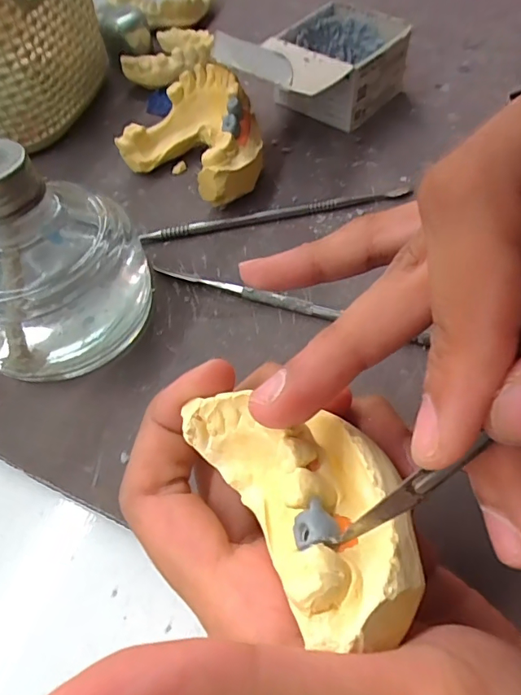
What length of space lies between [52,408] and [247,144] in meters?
0.148

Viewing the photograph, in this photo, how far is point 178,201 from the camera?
250 millimetres

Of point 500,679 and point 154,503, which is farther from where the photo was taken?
point 154,503

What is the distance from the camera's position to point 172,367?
0.196 metres

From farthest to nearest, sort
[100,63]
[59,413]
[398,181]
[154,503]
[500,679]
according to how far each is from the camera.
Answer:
[100,63]
[398,181]
[59,413]
[154,503]
[500,679]

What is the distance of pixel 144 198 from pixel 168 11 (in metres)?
0.163

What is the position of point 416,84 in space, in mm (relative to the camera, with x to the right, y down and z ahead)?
(94, -158, 295)

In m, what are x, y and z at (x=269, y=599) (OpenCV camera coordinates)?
(0.002, 0.051, 0.099)

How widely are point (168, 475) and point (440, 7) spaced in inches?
14.92

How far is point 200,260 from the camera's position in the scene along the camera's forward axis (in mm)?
224

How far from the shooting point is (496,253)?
0.233 ft

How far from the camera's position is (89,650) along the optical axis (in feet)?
0.472

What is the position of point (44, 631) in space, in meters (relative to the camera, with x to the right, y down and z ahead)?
(-0.065, 0.085, 0.147)

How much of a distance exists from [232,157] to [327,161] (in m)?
0.059

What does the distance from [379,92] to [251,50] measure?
0.299 feet

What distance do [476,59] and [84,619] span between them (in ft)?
1.181

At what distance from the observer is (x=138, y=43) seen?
316 millimetres

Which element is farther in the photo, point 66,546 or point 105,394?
point 105,394

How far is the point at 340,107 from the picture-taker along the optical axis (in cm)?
26.4

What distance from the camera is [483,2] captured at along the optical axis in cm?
34.9

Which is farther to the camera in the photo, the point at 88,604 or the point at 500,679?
the point at 88,604

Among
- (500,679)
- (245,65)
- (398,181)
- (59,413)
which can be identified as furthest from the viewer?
(398,181)

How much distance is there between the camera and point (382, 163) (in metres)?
0.257
